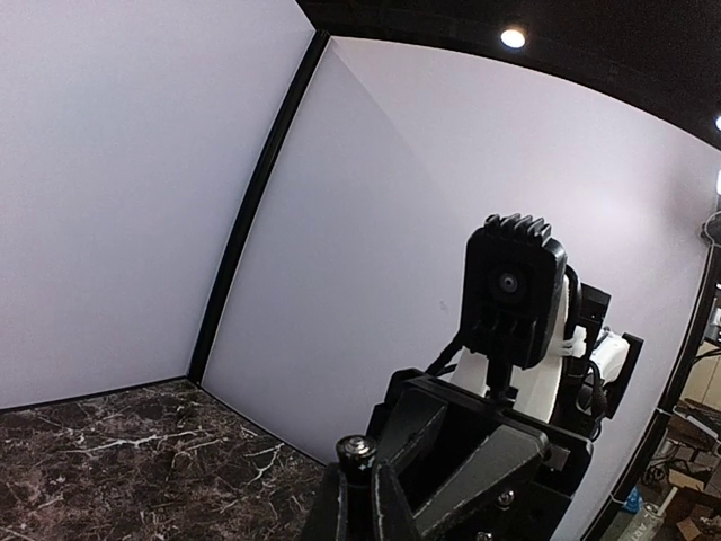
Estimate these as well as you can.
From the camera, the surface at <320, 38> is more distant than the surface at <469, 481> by 76.4 centimeters.
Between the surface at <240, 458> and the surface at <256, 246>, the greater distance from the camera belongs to the surface at <256, 246>.
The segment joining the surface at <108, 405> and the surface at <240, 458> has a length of 27.3 centimeters.
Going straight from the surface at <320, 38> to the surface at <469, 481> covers 102.1 centimeters.
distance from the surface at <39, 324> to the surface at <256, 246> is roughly 53.1 centimeters
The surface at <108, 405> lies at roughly 60.4 centimeters from the camera.
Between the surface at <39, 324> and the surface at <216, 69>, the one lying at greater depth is the surface at <216, 69>.
